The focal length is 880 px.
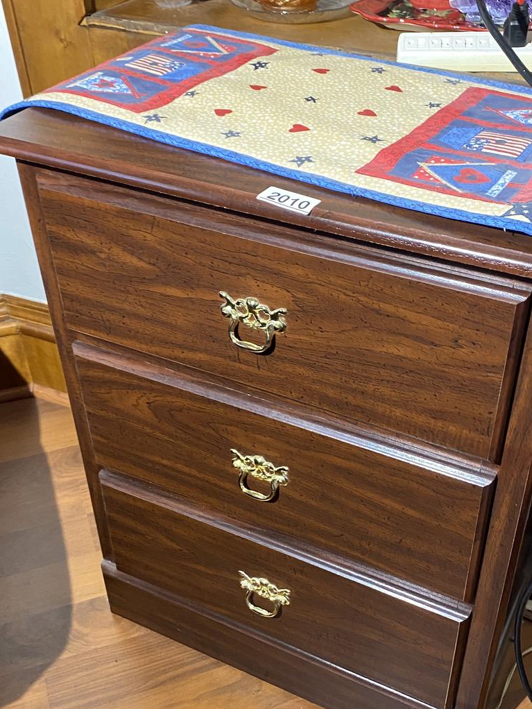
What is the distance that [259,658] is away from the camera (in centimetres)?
118

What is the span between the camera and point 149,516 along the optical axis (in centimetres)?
112

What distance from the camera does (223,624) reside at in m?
1.17

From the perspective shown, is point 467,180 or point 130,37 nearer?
point 467,180

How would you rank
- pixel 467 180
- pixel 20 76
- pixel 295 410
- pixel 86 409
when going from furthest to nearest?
1. pixel 20 76
2. pixel 86 409
3. pixel 295 410
4. pixel 467 180

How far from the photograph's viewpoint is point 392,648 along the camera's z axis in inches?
40.0

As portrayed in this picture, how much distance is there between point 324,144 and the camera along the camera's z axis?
0.81 m

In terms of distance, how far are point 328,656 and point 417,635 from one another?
0.53 feet

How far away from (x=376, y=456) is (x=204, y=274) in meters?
0.25

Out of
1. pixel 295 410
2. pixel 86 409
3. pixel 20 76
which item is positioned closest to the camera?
pixel 295 410

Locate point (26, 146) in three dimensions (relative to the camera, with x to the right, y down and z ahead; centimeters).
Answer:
(-23, -20, 86)

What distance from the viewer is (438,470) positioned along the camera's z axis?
83 centimetres

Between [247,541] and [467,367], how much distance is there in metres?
0.41

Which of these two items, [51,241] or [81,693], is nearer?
[51,241]

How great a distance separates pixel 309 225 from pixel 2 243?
0.99 meters

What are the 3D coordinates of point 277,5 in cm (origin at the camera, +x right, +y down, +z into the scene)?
(2, -45, 116)

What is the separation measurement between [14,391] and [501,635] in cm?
109

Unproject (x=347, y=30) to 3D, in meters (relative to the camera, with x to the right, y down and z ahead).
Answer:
(0.10, -0.40, 1.12)

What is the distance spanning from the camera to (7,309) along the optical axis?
1653mm

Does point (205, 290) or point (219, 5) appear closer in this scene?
point (205, 290)

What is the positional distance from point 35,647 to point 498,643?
674mm

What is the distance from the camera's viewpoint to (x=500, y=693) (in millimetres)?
1167

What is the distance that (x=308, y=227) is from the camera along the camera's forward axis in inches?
29.5
